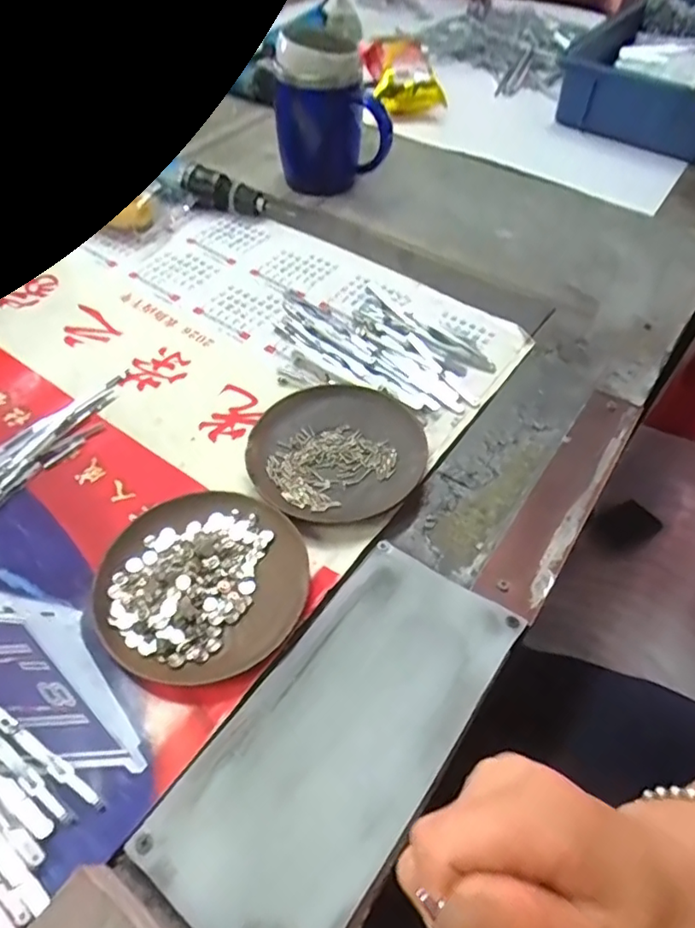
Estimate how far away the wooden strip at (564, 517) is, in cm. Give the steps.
Edges: (613, 396), (501, 605)
Real size ≈ 15.5 cm
Size in pixels = sqrt((613 - 501)^2 + (605 - 396)^2) = 237 px
Focal length ≈ 580 px
Distance from the camera = focal length * real size / size in pixels = 580 * 15.5 / 237 = 37.9 cm
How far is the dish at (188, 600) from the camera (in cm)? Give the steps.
Edges: (92, 586), (310, 586)
Real size ≈ 12.4 cm
Size in pixels = 310 - 92 = 218 px
Distance from the camera = focal length * real size / size in pixels = 580 * 12.4 / 218 = 33.0 cm
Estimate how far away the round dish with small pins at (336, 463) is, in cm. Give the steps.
Edges: (244, 455), (428, 455)
Real size ≈ 12.5 cm
Size in pixels = 428 - 244 = 184 px
Distance from the camera = focal length * real size / size in pixels = 580 * 12.5 / 184 = 39.4 cm
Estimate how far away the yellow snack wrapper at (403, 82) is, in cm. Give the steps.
Edges: (390, 37), (417, 117)
Real size ≈ 11.3 cm
Size in pixels = sqrt((417 - 390)^2 + (117 - 37)^2) = 84 px
Distance from the camera = focal length * real size / size in pixels = 580 * 11.3 / 84 = 78.0 cm
